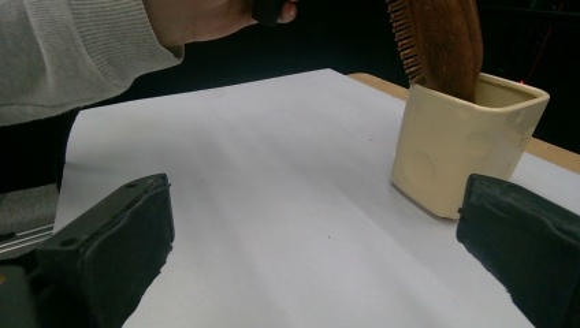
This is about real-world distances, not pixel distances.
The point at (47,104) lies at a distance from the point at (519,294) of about 32.4 centimetres.
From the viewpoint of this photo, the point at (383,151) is 37.0 centimetres away.
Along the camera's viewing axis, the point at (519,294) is 7.1 centimetres out.
